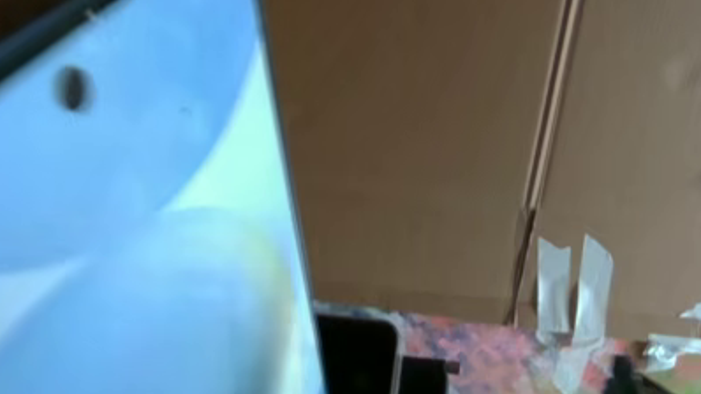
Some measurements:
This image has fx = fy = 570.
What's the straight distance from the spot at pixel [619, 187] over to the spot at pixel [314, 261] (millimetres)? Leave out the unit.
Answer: 488
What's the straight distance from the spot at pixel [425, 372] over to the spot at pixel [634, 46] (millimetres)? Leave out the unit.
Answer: 655
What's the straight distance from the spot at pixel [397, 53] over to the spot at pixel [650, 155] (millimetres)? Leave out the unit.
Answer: 383
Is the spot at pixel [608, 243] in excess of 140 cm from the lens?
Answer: No.
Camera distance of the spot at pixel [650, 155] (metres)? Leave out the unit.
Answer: 0.768
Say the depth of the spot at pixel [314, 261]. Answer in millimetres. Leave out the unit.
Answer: 954
